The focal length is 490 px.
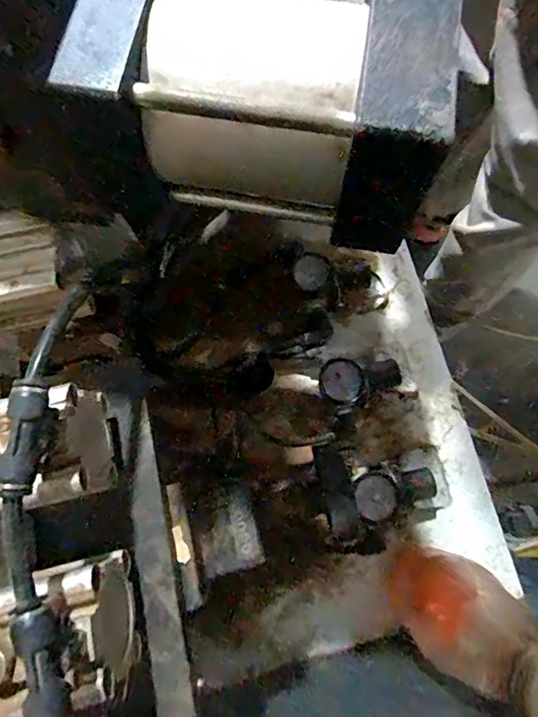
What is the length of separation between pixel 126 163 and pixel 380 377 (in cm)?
32.8

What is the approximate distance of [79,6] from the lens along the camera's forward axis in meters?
0.137

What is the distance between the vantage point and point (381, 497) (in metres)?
0.455

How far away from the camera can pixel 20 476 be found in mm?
175

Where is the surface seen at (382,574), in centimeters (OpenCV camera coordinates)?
(9.8, 18.2, 43.3)

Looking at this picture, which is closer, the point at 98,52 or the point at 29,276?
the point at 98,52

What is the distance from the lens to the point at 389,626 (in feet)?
1.348

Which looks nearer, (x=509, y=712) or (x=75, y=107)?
(x=75, y=107)

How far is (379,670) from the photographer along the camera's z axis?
0.400m

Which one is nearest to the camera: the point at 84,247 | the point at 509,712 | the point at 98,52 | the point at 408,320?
the point at 98,52

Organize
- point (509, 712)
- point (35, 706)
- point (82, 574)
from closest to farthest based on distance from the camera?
point (35, 706) < point (82, 574) < point (509, 712)

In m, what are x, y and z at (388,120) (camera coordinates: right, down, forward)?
(0.033, -0.065, 0.126)

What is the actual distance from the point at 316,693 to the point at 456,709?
0.141 meters

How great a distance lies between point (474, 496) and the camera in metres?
0.462

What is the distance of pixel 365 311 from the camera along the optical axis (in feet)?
1.679

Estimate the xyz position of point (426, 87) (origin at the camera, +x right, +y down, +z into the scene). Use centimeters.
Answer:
(4.4, -7.6, 12.9)

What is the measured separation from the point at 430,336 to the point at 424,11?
1.311 feet

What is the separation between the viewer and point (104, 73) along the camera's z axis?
13.1cm

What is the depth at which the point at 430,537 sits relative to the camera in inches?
18.47

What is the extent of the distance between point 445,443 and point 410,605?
0.479ft

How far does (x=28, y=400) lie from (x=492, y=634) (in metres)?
0.305

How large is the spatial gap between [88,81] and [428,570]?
0.404 meters

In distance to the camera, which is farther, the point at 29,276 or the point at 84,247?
the point at 84,247
